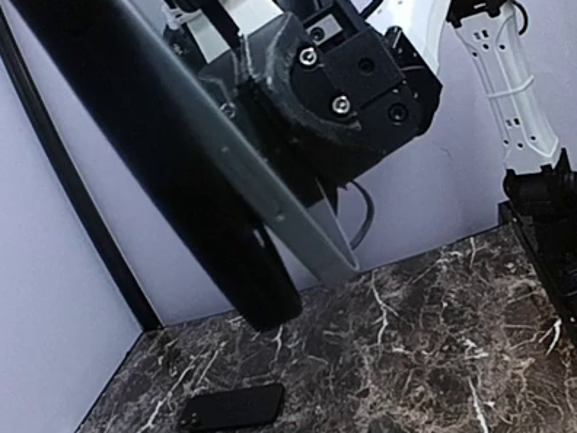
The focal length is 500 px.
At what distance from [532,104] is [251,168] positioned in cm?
50.5

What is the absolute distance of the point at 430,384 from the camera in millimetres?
518

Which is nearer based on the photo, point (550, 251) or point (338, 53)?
point (338, 53)

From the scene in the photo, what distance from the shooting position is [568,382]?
1.382 ft

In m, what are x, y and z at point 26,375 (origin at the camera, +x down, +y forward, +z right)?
(0.254, 0.682, -0.404)

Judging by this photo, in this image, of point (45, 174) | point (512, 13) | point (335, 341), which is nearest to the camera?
point (512, 13)

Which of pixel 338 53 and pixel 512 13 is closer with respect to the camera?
pixel 338 53

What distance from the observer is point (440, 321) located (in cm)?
61.1

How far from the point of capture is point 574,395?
1.325ft

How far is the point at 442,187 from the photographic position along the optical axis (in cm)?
80.7

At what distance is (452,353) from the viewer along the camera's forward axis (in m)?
0.55

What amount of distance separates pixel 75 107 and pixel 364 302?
0.63 m

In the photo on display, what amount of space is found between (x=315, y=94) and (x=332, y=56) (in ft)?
0.07

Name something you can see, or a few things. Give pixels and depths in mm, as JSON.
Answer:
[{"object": "black case", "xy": [233, 406], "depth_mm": 617}]

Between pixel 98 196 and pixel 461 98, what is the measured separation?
69.6 centimetres

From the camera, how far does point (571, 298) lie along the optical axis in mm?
521

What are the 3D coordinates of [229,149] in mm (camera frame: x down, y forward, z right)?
(-11, 80, -10)

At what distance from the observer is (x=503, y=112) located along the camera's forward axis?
511 millimetres
